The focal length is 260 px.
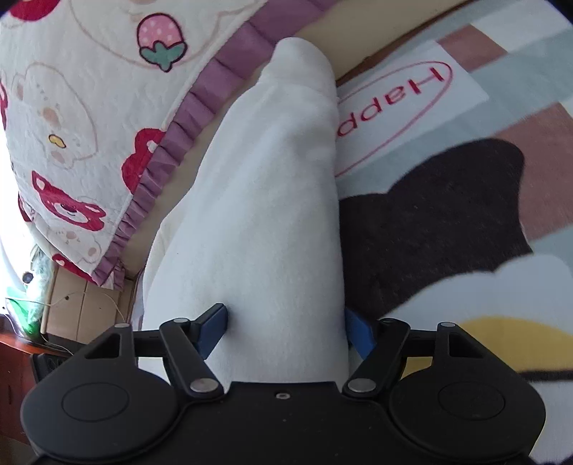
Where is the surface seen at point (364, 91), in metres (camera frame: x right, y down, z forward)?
(0.081, -0.157, 0.221)

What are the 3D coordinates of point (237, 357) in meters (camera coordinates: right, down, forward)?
(-0.022, 0.052, 0.122)

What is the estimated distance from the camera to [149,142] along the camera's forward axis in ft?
1.153

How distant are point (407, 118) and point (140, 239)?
697mm

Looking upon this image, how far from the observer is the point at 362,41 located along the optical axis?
0.675 feet

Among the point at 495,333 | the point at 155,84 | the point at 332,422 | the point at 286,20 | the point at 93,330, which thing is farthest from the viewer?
the point at 93,330

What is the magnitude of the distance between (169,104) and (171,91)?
0.85 inches

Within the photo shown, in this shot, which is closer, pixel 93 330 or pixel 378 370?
pixel 378 370

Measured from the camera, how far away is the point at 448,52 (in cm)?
14.6

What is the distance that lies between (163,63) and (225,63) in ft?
0.250

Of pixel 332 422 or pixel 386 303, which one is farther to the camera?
pixel 386 303

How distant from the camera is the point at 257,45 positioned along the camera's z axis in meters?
0.216

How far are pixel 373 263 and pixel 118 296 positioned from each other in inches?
45.61

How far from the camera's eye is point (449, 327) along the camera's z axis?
0.267ft

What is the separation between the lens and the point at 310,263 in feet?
0.425

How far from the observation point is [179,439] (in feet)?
0.132

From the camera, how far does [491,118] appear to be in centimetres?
11.6

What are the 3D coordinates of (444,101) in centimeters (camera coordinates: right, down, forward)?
(12.0, -11.0, 14.8)

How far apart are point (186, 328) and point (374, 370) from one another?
0.229 feet

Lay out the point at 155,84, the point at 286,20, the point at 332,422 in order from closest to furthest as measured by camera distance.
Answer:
1. the point at 332,422
2. the point at 286,20
3. the point at 155,84

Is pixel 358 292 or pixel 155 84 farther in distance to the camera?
pixel 155 84

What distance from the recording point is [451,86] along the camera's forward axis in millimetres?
143

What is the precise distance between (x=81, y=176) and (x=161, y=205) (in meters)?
0.191
